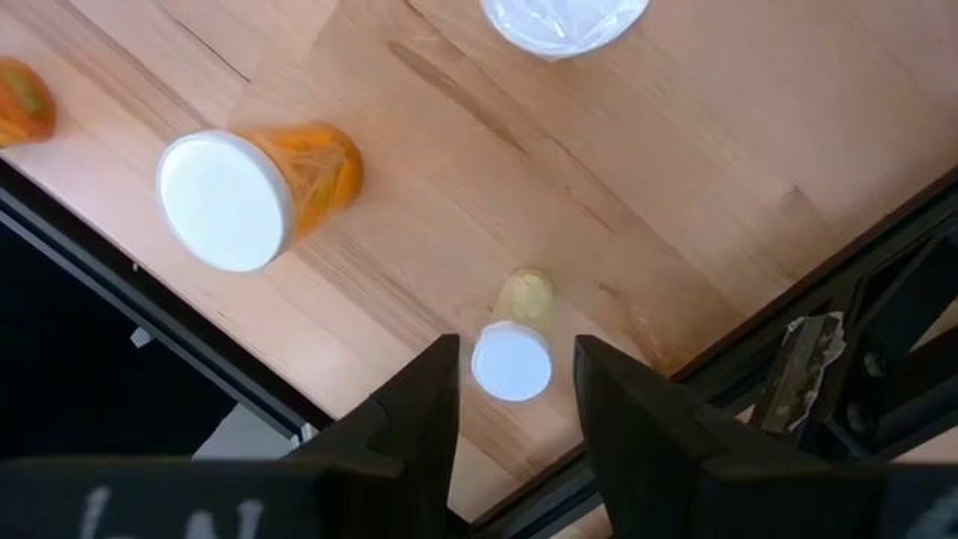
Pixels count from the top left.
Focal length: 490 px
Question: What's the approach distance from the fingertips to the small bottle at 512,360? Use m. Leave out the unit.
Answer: 0.038

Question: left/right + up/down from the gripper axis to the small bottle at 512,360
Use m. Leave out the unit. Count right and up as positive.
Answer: [0.001, -0.025]

